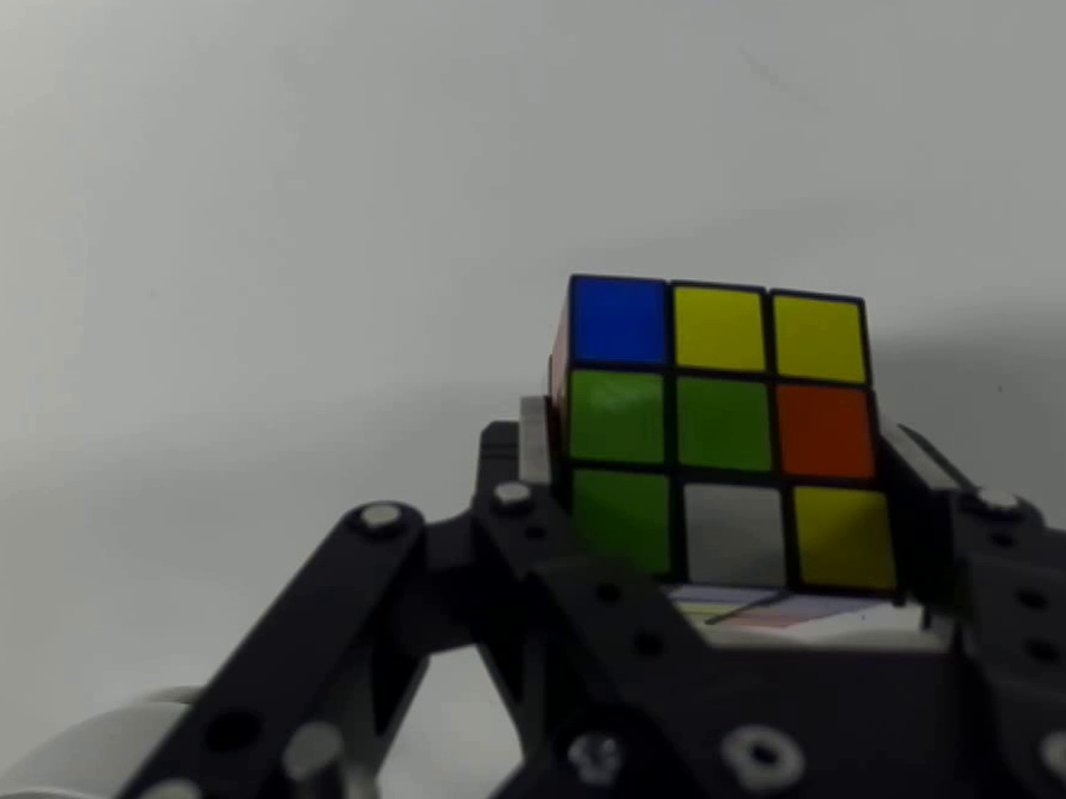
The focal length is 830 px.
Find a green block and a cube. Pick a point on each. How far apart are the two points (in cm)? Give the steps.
Green block: at (724, 407), depth ~ 14.9 cm
Cube: at (843, 516), depth ~ 14.2 cm
Difference across the image ~ 2.6 cm
Depth difference = 14.9 - 14.2 = 0.7 cm
Distance = sqrt(difference across the image**2 + depth difference**2) = sqrt(2.6**2 + 0.7**2) = 2.7 cm
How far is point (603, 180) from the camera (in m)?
0.245
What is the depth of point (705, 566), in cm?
13.6
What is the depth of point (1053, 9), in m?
0.206
